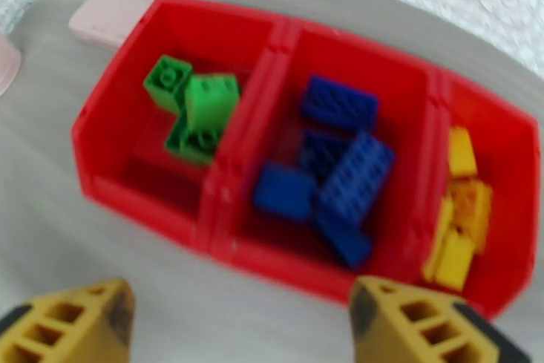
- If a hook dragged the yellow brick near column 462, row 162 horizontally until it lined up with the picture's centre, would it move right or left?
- left
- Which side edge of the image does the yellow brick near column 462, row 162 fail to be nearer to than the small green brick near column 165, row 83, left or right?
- left
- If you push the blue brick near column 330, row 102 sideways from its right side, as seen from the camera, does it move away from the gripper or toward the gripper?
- toward the gripper
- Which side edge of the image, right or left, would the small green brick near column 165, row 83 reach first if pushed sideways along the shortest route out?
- left
